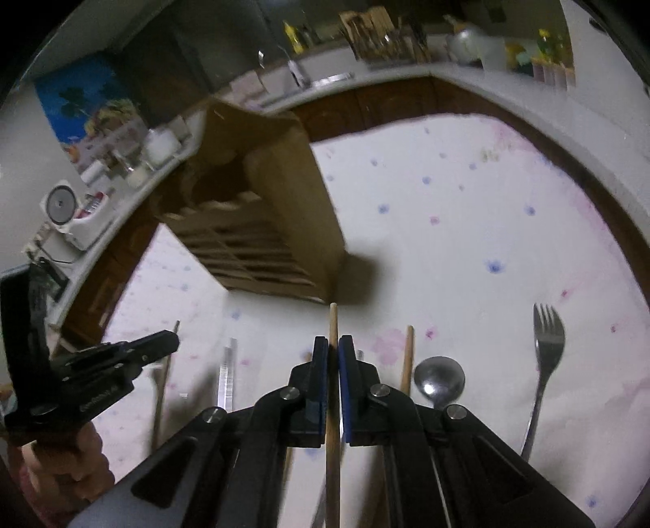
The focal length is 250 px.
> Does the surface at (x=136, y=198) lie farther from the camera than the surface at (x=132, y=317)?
yes
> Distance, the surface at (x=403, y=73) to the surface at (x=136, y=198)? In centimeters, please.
138.1
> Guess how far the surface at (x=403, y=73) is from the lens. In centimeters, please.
77.0
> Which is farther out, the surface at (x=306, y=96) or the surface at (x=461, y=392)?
surface at (x=306, y=96)
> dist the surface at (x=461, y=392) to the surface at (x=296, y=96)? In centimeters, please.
125.2
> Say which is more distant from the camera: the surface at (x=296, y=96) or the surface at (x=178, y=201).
surface at (x=296, y=96)
